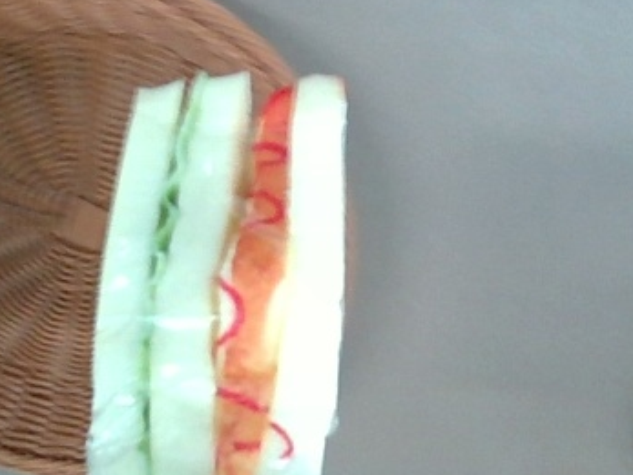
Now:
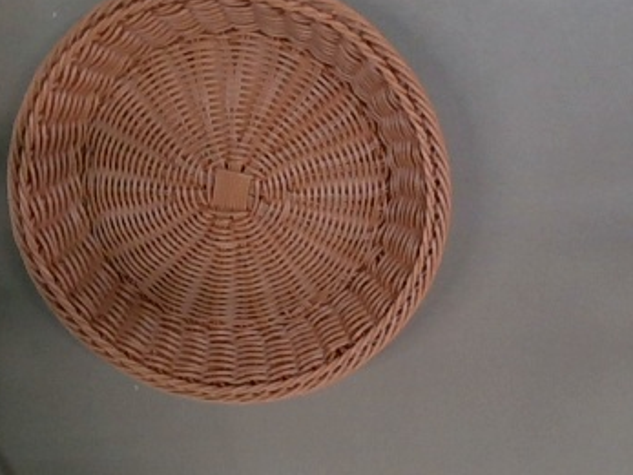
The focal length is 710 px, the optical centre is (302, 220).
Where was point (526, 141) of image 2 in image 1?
[447, 252]
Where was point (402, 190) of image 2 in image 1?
hidden
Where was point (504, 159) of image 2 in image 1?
[418, 266]
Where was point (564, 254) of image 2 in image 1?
[458, 385]
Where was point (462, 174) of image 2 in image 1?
[366, 270]
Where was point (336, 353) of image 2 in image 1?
hidden
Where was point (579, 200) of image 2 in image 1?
[489, 330]
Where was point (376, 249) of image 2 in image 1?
hidden
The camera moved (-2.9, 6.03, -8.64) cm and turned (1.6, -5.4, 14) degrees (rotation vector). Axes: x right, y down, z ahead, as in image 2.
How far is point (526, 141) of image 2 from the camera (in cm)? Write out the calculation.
Same point in image 1: (447, 252)
Lens distortion: small
Corrected for the turn = (447, 252) rotated by (-1.6, 5.4, -14) degrees = (524, 227)
Parallax in y = 227 - 141 = 86 px
Pixels from centre = 227 - 220 = 7 px
Depth = (focal length * move down - pixels from centre * move ahead) / parallax = (710 * 6.03 - 7 * (-8.64)) / 86 = (4281.3 - (-60.48)) / 86 = 4341.78 / 86 = 50.5 cm
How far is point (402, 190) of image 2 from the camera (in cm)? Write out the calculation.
Same point in image 1: hidden, so can't triangulate
Depth: about 49.1 cm
